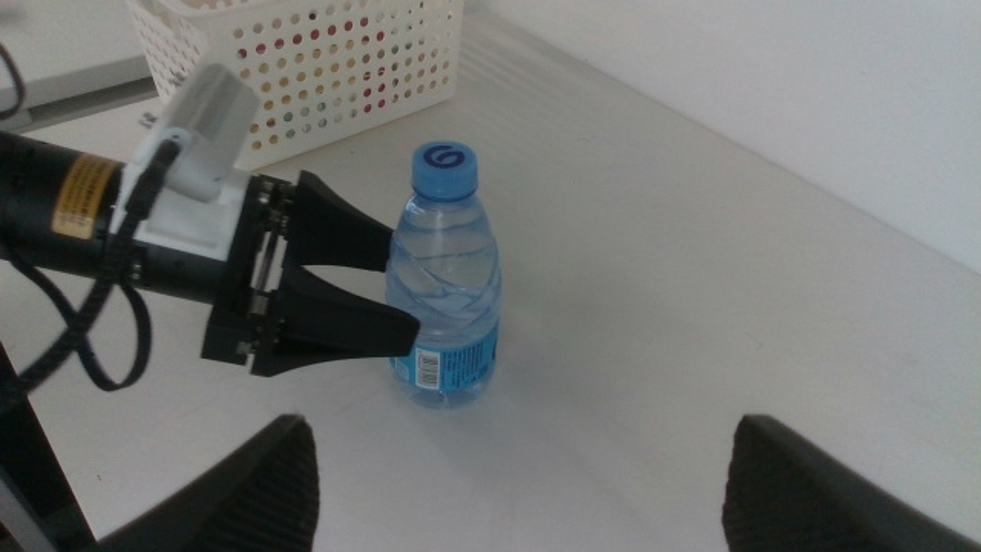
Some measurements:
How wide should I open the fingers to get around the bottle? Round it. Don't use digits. Six centimetres
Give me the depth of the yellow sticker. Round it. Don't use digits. Twenty-eight centimetres
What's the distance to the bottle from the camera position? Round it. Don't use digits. Thirty-five centimetres
